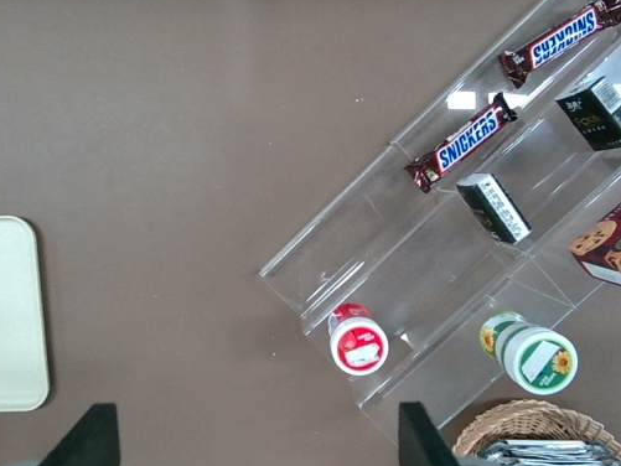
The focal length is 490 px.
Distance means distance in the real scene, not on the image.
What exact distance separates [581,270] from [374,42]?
0.344m

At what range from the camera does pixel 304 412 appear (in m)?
0.641

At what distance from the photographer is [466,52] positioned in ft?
1.985

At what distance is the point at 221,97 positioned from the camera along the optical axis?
0.603 metres

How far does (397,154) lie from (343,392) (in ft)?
1.025

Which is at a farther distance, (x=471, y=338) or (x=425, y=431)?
(x=471, y=338)

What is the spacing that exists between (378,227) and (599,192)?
23.5 cm

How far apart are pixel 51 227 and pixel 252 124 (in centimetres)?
28.5

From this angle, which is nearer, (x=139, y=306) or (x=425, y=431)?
(x=425, y=431)

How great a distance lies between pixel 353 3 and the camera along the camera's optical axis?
597 mm

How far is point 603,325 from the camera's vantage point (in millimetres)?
637

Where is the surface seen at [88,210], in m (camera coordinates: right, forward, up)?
(-0.280, 0.613, 0.029)

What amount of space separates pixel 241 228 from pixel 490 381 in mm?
338

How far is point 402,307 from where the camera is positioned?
0.624m

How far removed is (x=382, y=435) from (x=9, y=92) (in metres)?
0.644

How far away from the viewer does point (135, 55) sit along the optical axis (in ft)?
1.958

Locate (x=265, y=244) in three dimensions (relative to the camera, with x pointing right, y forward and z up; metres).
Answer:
(-0.057, 0.621, -0.015)

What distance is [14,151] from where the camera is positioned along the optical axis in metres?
0.606

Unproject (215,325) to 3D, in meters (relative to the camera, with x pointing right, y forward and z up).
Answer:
(-0.123, 0.629, -0.119)

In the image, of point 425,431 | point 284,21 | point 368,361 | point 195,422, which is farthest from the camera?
point 195,422

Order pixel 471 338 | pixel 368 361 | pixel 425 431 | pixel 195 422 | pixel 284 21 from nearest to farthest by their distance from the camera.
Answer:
pixel 425 431
pixel 368 361
pixel 471 338
pixel 284 21
pixel 195 422

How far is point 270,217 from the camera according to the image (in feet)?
2.027

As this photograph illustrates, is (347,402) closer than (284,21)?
No
